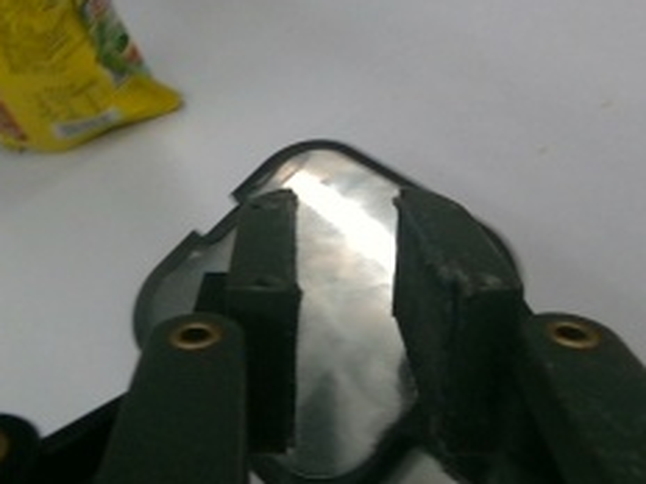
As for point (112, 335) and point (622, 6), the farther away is point (622, 6).
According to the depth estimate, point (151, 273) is twenty-five centimetres from the camera.
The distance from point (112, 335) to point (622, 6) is twenty-seven centimetres.
